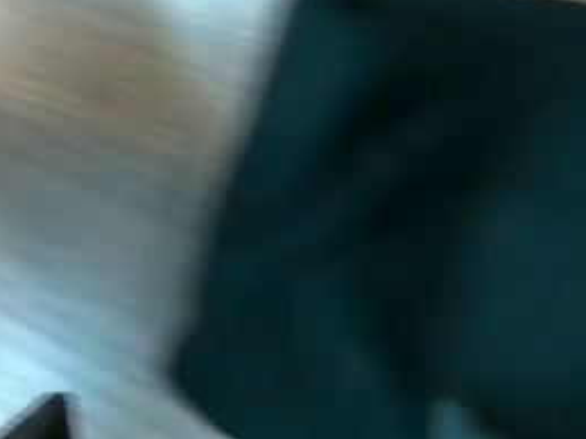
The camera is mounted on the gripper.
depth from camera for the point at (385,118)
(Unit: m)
About 0.222 m.
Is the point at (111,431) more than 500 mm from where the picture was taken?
No.
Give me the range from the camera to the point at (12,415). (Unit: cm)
About 30.8 cm.
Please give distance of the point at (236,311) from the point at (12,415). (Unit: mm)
About 136 mm.
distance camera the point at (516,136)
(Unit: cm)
About 21.4 cm.
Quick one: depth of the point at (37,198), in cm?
About 29.6 cm.
